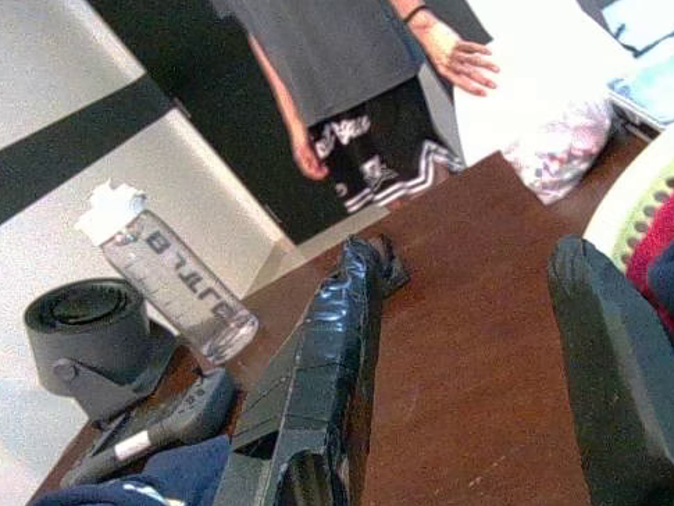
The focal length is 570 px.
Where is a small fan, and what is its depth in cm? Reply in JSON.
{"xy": [92, 337], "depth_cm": 66.8}
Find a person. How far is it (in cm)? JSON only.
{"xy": [305, 3], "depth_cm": 108.6}
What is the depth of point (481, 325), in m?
0.439
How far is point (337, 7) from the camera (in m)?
1.085
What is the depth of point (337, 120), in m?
1.184
